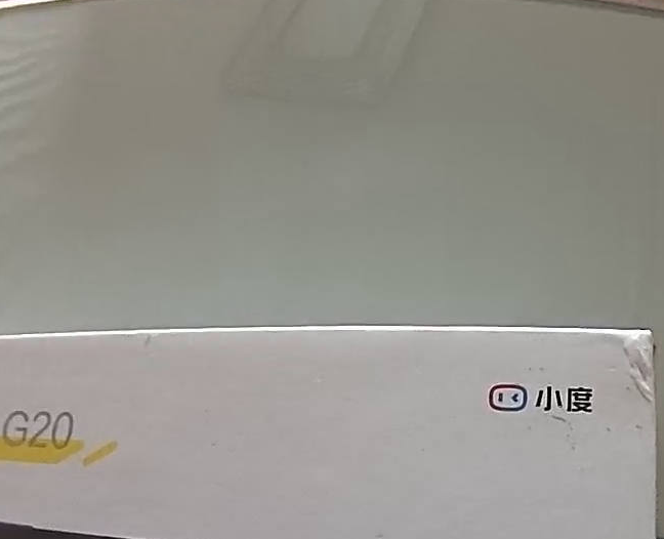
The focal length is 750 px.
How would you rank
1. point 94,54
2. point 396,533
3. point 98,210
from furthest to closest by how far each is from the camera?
point 94,54 > point 98,210 > point 396,533

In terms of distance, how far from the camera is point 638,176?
0.882 ft

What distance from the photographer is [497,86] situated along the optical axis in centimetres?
30.2

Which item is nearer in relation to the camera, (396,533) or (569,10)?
(396,533)

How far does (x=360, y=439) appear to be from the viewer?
131mm

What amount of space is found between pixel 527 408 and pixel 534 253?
14.1 cm

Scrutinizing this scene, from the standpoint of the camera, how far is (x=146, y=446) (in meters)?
0.141

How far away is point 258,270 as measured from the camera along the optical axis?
27.7cm

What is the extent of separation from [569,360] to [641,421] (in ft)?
0.055

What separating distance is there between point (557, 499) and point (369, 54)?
24.5 cm

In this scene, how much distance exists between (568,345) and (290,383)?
5.0 centimetres

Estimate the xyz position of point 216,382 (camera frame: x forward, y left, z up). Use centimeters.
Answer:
(14.4, 2.2, -2.1)

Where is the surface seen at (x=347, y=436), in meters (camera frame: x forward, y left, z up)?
(0.132, -0.003, -0.029)

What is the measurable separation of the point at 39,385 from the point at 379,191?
0.160 m

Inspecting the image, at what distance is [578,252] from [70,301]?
18.9 centimetres

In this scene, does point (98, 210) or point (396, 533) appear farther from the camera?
point (98, 210)

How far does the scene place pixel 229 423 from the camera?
0.139 metres

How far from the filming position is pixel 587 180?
271 millimetres

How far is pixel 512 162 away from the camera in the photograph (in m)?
0.281

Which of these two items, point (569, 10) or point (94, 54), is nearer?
point (569, 10)

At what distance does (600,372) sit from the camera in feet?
0.414

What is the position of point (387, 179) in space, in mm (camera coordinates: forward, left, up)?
(287, -20, 34)

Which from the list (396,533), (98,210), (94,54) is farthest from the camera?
(94,54)
